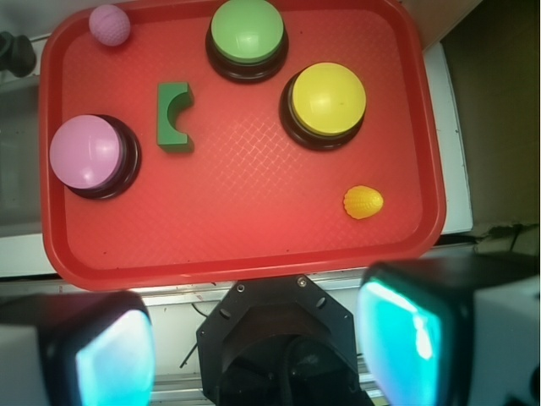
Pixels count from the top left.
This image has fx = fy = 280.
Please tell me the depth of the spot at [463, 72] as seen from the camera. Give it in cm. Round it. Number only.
29
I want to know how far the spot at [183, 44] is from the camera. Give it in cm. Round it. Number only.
29
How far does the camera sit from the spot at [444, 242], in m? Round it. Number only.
0.30
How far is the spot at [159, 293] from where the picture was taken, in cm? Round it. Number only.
28
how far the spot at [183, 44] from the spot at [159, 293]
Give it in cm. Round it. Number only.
26
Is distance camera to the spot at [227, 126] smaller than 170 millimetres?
no
